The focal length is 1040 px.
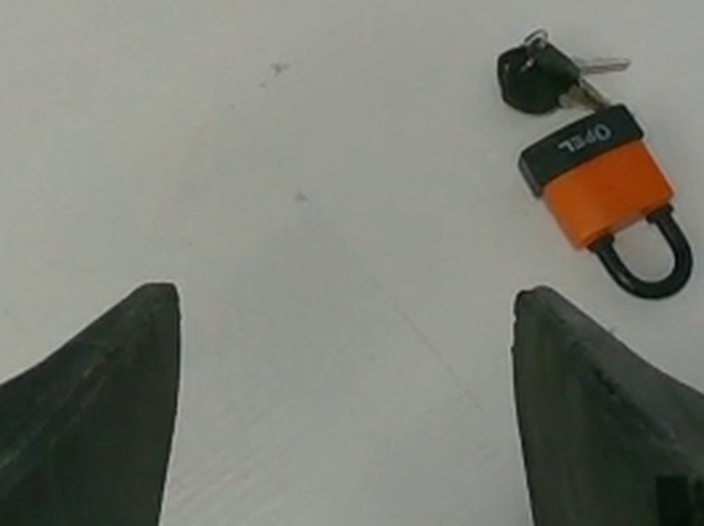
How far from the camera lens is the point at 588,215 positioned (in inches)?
14.96

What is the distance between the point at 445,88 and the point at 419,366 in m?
0.12

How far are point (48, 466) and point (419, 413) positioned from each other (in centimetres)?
29.7

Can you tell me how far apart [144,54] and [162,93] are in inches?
0.86

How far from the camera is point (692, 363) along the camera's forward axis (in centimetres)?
37.7

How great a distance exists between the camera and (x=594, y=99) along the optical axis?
412 millimetres

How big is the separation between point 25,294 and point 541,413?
315 mm

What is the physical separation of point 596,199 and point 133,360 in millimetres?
288

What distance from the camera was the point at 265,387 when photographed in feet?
1.27

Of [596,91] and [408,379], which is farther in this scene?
[596,91]

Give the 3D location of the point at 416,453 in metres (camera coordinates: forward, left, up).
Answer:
(0.374, -0.023, -0.067)

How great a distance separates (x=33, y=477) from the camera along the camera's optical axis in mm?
83

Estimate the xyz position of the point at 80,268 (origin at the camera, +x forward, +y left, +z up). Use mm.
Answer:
(408, 106, -2)

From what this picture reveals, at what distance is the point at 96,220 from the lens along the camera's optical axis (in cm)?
41.5

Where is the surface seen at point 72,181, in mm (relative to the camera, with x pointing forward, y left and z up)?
(422, 114, 34)

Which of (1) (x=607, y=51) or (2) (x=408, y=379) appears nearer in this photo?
(2) (x=408, y=379)

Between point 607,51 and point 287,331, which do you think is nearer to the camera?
point 287,331

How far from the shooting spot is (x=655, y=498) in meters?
0.08

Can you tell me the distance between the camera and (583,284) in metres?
0.39

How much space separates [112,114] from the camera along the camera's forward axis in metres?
0.43

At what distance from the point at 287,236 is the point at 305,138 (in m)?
0.04
